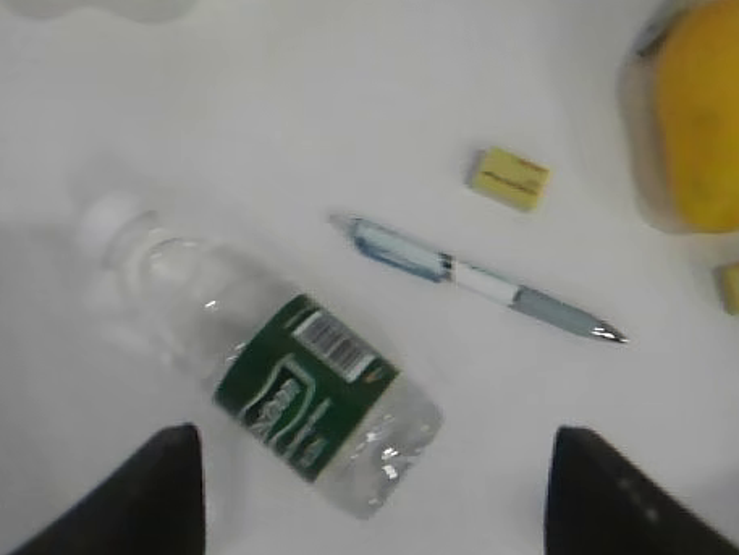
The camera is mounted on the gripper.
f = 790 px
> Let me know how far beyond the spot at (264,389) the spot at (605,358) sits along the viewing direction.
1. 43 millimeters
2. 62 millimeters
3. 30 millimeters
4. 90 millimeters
2. 62 millimeters
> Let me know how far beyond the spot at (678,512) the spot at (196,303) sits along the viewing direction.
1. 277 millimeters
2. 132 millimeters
1. 277 millimeters
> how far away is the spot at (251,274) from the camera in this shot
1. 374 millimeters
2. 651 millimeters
1. 374 millimeters
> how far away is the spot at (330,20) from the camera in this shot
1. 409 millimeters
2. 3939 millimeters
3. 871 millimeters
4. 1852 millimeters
1. 409 millimeters
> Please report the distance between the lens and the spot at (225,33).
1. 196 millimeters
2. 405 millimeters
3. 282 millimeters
2. 405 millimeters
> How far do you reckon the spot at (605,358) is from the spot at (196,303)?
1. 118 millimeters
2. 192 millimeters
2. 192 millimeters
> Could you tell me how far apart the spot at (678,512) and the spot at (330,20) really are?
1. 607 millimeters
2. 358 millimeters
2. 358 millimeters
